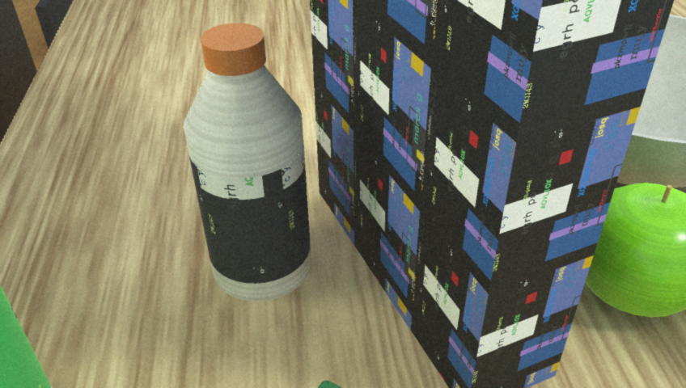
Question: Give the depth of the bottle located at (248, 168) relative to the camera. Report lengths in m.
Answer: 0.323 metres

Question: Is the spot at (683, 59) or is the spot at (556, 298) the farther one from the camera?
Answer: the spot at (683, 59)

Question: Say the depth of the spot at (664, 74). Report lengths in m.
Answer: 0.524 metres

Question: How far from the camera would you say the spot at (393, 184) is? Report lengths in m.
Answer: 0.330 metres

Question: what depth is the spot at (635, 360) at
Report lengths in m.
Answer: 0.347 metres

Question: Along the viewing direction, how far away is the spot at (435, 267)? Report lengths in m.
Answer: 0.310 metres

